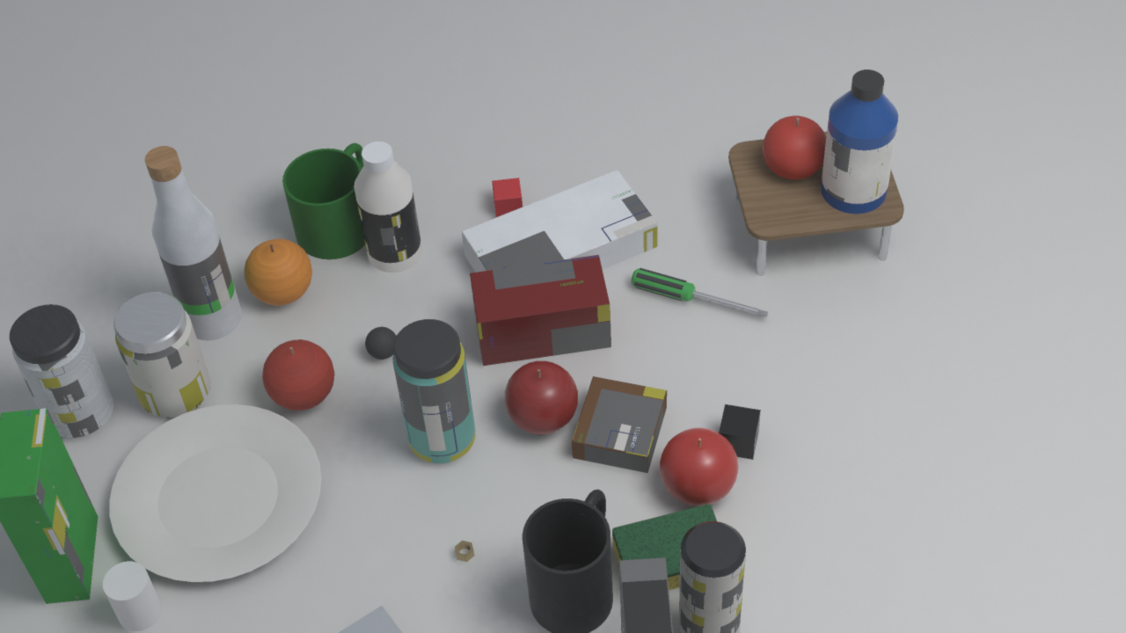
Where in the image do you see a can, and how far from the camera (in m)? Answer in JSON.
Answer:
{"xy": [711, 578], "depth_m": 1.351}

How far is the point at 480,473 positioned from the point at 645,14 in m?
0.67

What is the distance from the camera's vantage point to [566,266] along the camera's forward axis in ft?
5.41

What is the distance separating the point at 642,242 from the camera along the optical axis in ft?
5.68

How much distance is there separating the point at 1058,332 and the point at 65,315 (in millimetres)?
954

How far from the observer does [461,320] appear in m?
1.70

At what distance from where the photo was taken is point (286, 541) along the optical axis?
5.000 feet

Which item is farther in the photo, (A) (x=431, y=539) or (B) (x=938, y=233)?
(B) (x=938, y=233)

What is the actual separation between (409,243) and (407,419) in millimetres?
243

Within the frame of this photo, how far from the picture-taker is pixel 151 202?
5.980ft

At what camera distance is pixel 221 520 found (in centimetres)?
155.4

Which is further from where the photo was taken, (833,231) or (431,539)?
(833,231)

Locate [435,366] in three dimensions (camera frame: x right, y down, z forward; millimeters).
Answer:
(-112, 44, 1477)

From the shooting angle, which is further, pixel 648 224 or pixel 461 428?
pixel 648 224

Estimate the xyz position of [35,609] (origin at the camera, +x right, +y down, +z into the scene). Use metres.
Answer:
(-0.473, 0.263, 1.506)

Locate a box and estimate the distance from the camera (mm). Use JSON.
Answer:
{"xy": [46, 506], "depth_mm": 1404}

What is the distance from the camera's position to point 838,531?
1522 millimetres

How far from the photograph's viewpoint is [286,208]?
1808mm

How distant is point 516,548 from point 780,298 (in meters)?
0.39
